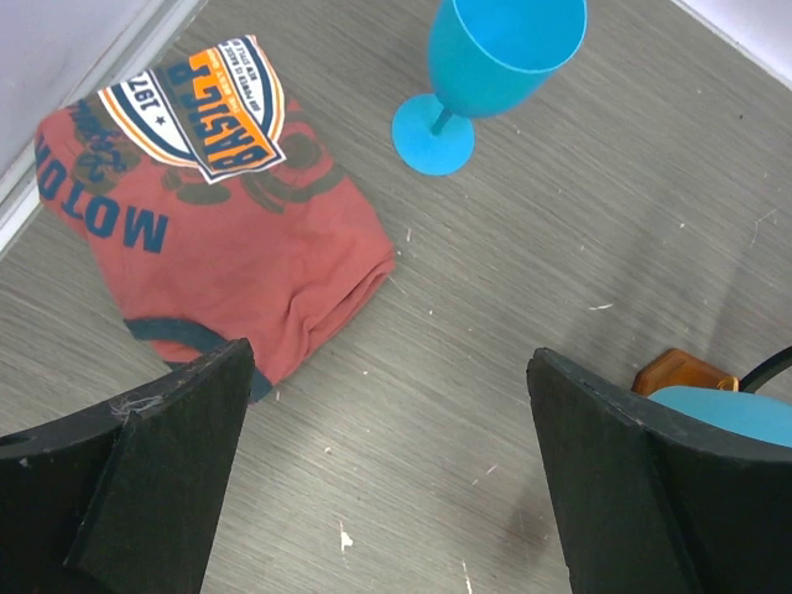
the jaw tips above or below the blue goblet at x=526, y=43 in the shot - below
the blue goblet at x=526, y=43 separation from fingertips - 27 cm
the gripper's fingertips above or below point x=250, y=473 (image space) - above
